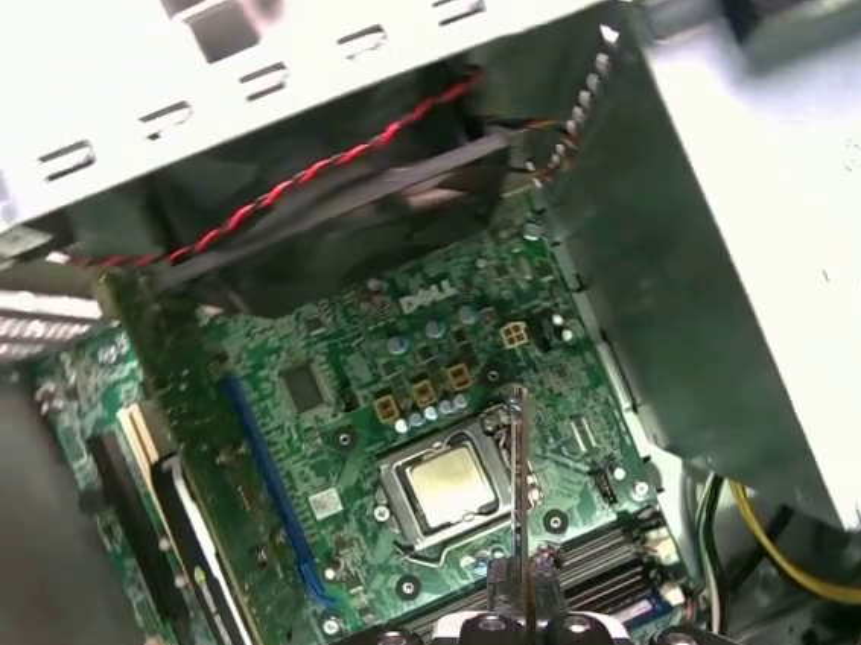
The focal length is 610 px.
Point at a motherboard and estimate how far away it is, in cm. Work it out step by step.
Position in the image: (315, 441)
Opposite edges: (101, 505), (616, 401)
Size in pixels = √((616 − 101)² + (505 − 401)²) = 525 px
Actual size ≈ 24.2 cm
Depth = focal length × actual size / size in pixels = 610 × 24.2 / 525 = 28.1 cm
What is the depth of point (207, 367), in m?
0.26
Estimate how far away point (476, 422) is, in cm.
27.9
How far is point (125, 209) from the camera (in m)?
0.14
